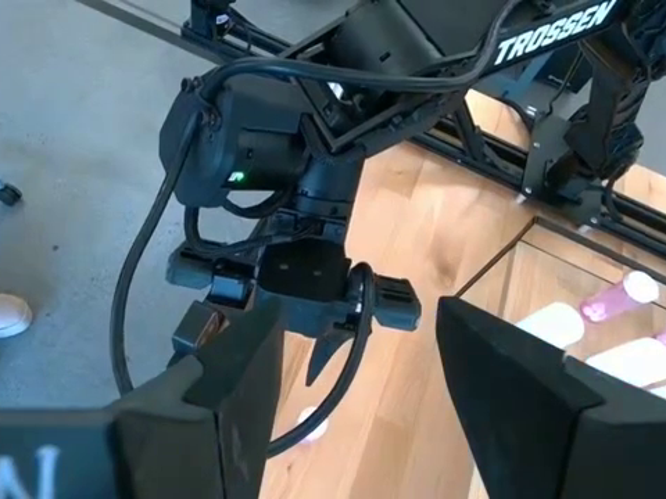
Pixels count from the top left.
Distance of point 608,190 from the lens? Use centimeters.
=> Somewhere near 67.2 cm.
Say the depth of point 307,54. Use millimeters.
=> It's 270 mm away.
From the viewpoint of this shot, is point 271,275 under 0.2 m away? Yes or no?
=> no
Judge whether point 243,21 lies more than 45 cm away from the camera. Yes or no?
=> yes
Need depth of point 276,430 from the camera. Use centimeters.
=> It's roughly 45.2 cm from the lens.
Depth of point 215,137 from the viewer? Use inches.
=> 9.2 in.
